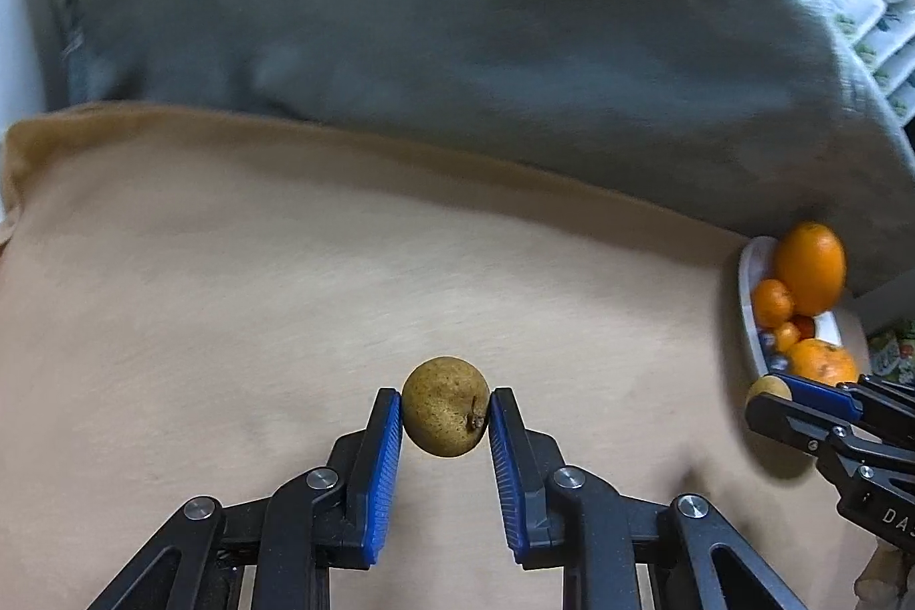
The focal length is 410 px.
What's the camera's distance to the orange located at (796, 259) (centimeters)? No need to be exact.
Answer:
22cm
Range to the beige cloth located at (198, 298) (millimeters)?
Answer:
159mm
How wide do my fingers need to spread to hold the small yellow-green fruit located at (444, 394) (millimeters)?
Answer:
24mm
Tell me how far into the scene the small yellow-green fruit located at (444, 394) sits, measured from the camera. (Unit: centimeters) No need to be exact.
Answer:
11cm
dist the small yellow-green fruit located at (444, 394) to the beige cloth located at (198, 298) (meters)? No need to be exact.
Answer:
0.12m
